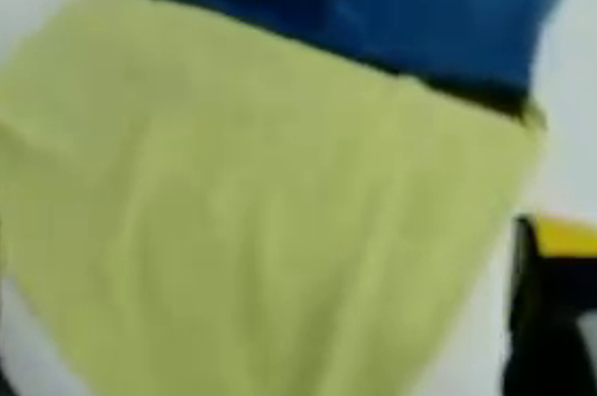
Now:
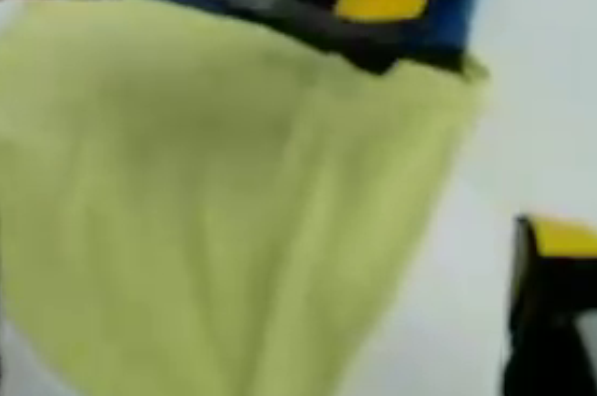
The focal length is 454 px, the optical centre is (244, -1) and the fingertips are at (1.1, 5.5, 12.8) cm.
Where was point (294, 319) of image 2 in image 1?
[352, 351]
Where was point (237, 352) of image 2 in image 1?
[286, 378]
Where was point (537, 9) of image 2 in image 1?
[593, 55]
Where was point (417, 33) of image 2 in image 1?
[478, 71]
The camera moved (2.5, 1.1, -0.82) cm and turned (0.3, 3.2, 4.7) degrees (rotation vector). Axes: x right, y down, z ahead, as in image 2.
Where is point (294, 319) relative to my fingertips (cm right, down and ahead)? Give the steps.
Match in image 1: (352, 351)
Lens distortion: too large to triangulate
Depth by eye: about 14.3 cm
Right of the camera: about 1.9 cm
Down from the camera: about 12.4 cm
From the fingertips = (right, down, depth) - fingertips = (1.9, 12.4, 14.3) - (1.1, 5.5, 12.8) = (0.8, 6.9, 1.5) cm
Between the fingers? no
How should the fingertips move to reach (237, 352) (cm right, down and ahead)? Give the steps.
Match in image 1: (286, 378)
Lens distortion: too large to triangulate
Depth by eye: about 13.5 cm
Right of the camera: about -0.3 cm
Down from the camera: about 13.5 cm
From the fingertips = (right, down, depth) - fingertips = (-0.3, 13.5, 13.5) - (1.1, 5.5, 12.8) = (-1.4, 8.0, 0.7) cm
Between the fingers? no
